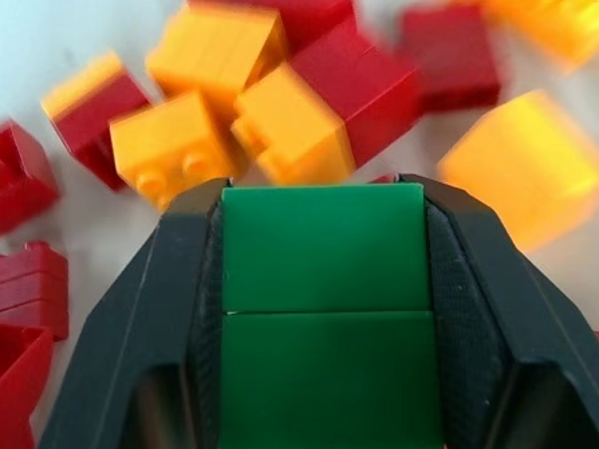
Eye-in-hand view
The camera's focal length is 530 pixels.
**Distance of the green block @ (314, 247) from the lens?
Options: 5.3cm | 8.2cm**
8.2cm

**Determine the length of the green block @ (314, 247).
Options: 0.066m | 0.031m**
0.031m

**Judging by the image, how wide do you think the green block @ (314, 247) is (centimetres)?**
1.9cm

